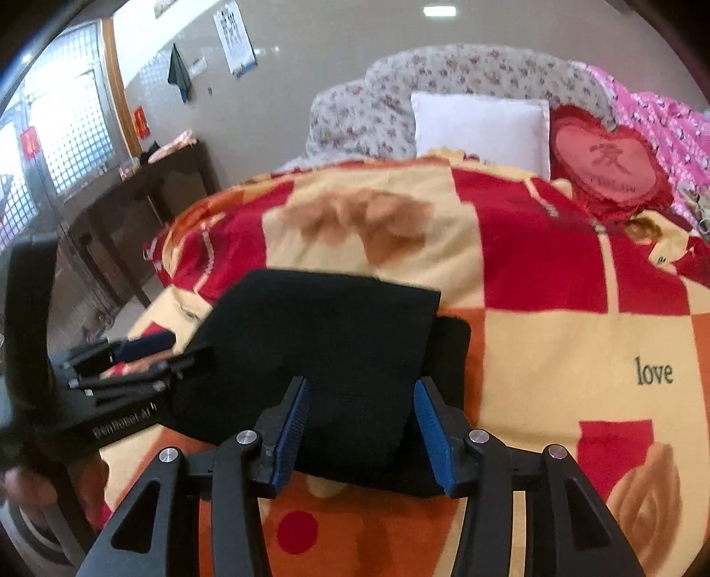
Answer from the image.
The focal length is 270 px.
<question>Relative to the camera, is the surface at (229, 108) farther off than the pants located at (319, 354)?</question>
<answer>yes</answer>
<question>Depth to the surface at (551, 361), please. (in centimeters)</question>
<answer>17.1 centimeters</answer>
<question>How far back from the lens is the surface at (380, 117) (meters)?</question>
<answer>0.699 meters</answer>
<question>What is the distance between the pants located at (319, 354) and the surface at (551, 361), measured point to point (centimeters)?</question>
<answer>17.4 centimeters</answer>
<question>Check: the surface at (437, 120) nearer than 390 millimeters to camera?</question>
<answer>no</answer>
